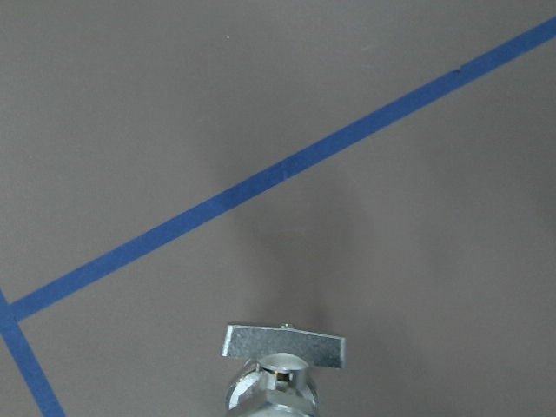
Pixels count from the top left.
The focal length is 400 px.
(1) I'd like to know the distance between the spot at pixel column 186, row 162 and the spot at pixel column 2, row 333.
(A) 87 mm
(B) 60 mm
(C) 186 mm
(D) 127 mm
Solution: D
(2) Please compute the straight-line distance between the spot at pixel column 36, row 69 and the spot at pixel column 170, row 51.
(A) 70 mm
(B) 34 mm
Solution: A
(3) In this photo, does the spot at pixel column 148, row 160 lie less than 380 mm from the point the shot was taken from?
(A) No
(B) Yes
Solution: B
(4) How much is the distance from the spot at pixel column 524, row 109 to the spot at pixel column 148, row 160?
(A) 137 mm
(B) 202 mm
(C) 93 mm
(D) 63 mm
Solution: B
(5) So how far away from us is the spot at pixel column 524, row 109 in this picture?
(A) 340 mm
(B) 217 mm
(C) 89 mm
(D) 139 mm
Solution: B
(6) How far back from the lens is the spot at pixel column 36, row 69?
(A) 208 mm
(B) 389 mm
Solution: A
